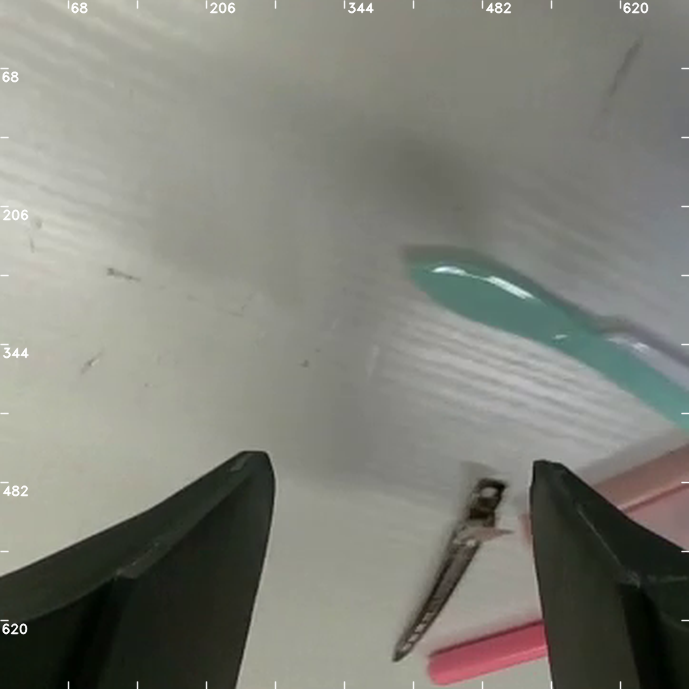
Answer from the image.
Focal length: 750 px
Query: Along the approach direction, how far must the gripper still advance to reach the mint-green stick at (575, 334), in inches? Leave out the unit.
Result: 1.8
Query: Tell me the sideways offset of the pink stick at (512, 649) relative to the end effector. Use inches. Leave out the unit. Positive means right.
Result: 1.4
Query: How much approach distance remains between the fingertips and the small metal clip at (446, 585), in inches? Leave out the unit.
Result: 0.7
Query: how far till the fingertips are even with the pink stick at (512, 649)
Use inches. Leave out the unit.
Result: 0.4
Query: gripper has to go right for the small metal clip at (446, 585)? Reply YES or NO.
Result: YES
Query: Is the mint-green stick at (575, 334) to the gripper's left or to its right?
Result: right
